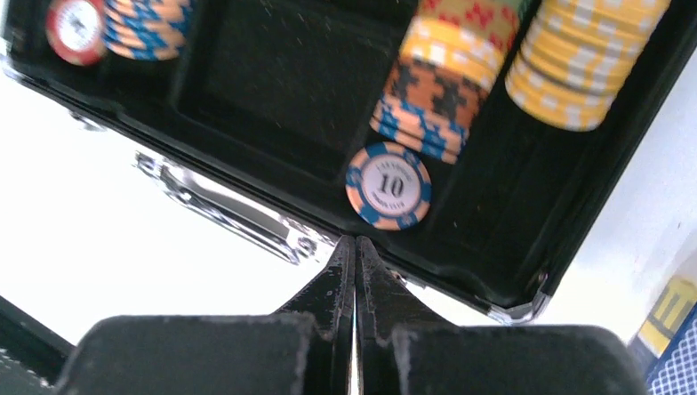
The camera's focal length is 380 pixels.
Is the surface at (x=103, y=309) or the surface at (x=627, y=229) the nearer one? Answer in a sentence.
The nearer to the camera, of the surface at (x=103, y=309) and the surface at (x=627, y=229), is the surface at (x=627, y=229).
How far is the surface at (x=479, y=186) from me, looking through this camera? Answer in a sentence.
The surface at (x=479, y=186) has a depth from the camera of 177 millimeters.
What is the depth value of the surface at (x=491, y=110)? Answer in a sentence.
Seen from the camera, the surface at (x=491, y=110) lies at a depth of 169 millimeters.
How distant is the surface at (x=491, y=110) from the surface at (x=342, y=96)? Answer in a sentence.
The distance of the surface at (x=342, y=96) from the surface at (x=491, y=110) is about 71 millimeters.
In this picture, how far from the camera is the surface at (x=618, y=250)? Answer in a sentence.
The camera is separated from the surface at (x=618, y=250) by 174 millimeters.
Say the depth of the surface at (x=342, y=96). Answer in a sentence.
Judging by eye, the surface at (x=342, y=96) is 191 millimeters from the camera.
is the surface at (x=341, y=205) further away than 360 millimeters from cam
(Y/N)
N.
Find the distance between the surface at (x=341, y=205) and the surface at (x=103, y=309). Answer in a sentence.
The surface at (x=341, y=205) and the surface at (x=103, y=309) are 202 millimeters apart.
